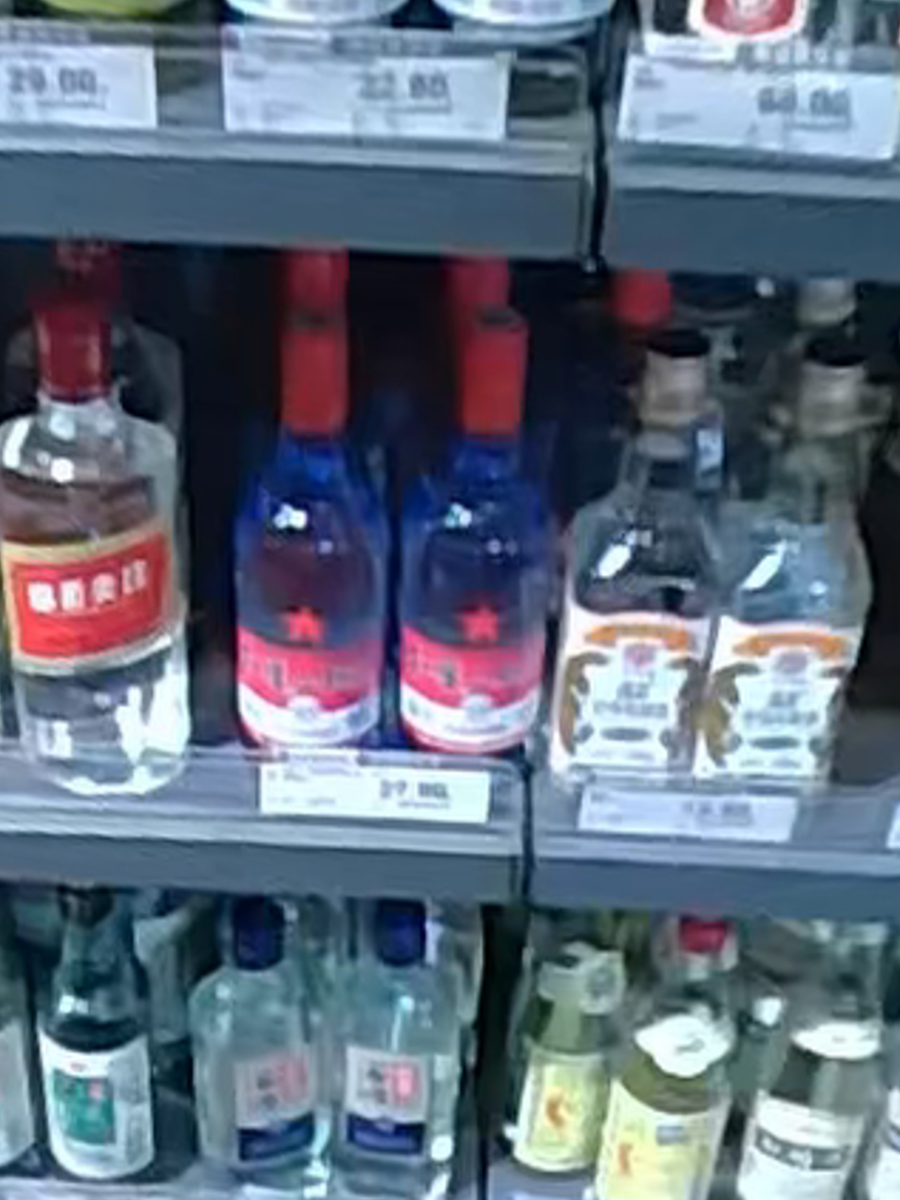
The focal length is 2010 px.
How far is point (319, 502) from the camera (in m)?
0.87
